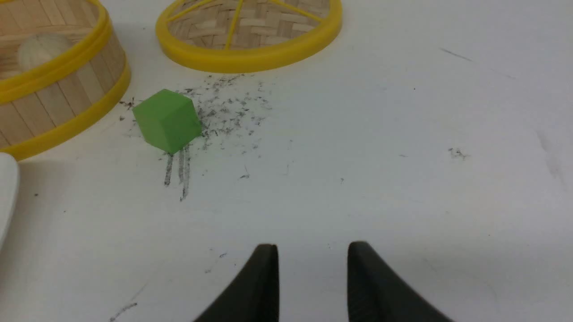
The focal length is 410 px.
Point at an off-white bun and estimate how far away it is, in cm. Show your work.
Pixel: (44, 46)
Edges: (18, 59), (65, 37)
Size in the image = √((65 - 18)² + (59 - 37)²) = 52 px
Actual size ≈ 4.7 cm
Distance = focal length × actual size / size in the image = 410 × 4.7 / 52 = 37.1 cm
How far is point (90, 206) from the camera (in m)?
0.294
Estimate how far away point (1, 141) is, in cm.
32.5
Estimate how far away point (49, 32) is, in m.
0.463
